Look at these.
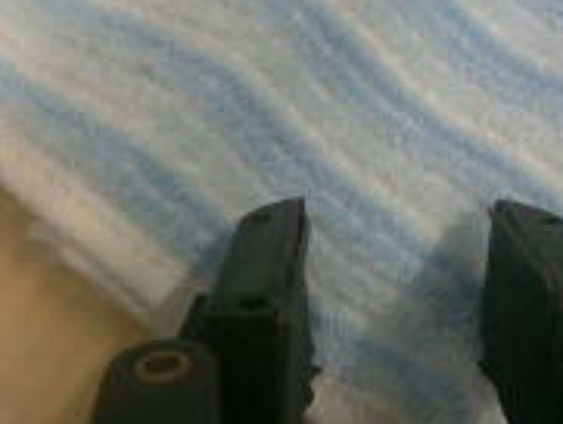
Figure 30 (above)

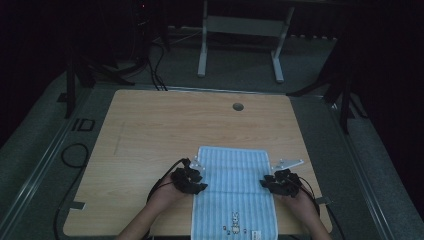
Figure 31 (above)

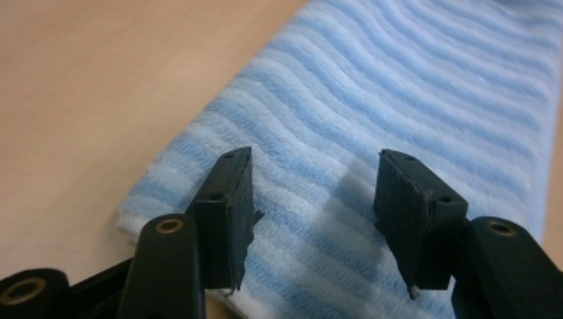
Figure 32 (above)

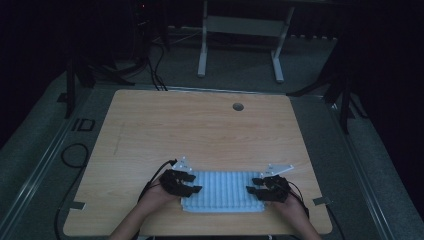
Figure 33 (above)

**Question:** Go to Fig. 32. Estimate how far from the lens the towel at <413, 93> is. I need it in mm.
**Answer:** Depth: 169 mm.

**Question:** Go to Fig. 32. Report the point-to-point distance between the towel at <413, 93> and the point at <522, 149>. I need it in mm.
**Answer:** Close to 63 mm.

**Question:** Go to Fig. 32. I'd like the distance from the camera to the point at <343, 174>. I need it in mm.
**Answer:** About 123 mm from the camera.

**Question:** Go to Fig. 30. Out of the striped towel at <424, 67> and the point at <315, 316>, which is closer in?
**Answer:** The point at <315, 316> is the nearer one.

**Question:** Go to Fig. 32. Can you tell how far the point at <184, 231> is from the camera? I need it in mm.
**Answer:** Depth: 67 mm.

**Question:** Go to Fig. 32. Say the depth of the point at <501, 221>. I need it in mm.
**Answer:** Its depth is about 69 mm.

